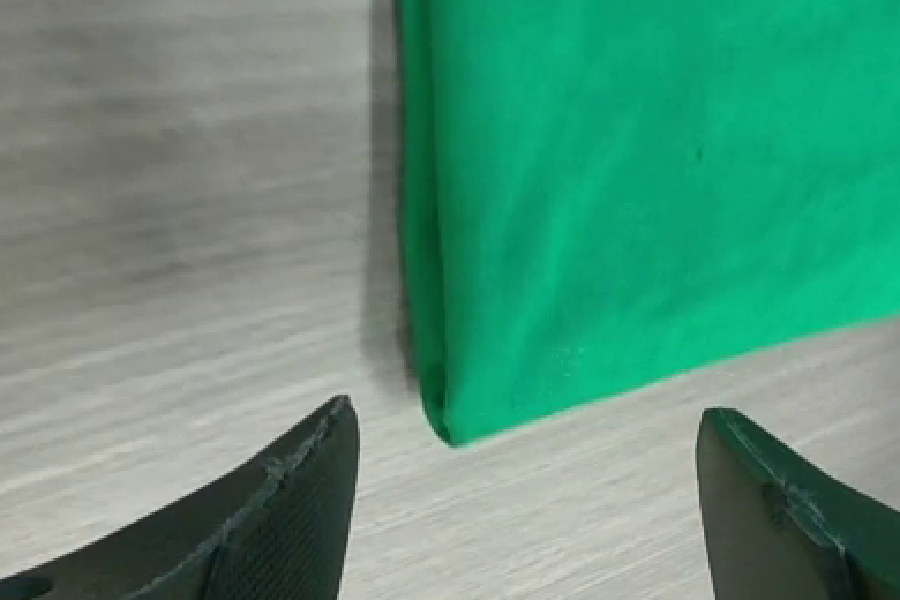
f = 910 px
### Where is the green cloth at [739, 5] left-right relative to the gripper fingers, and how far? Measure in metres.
0.043 metres right, roughly.

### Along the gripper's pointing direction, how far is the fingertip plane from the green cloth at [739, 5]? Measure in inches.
The green cloth at [739, 5]: 3.5 inches.

